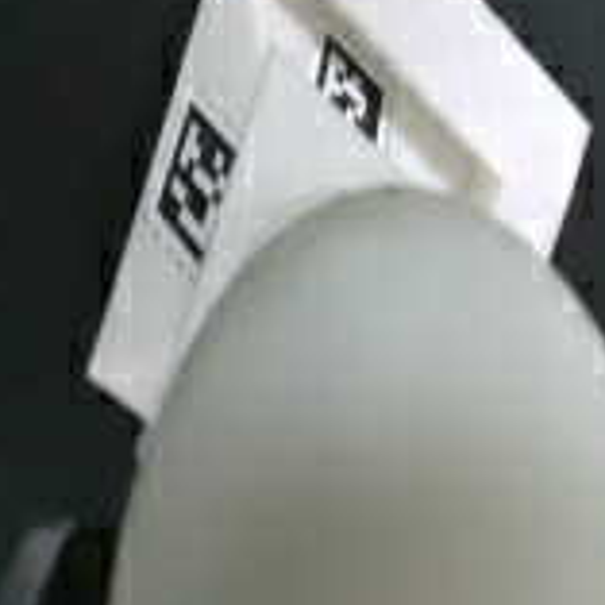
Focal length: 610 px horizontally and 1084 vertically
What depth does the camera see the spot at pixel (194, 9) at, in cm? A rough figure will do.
The depth of the spot at pixel (194, 9) is 18 centimeters.
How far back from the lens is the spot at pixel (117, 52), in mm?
In camera coordinates, the spot at pixel (117, 52) has a depth of 180 millimeters.
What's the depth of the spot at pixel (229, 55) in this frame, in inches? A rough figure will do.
Looking through the camera, the spot at pixel (229, 55) is about 7 inches away.
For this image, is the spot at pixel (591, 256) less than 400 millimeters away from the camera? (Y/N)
Y
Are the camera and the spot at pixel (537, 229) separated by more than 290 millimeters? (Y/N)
N
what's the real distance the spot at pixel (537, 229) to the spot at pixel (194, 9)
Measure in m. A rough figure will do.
The spot at pixel (537, 229) and the spot at pixel (194, 9) are 0.11 meters apart.
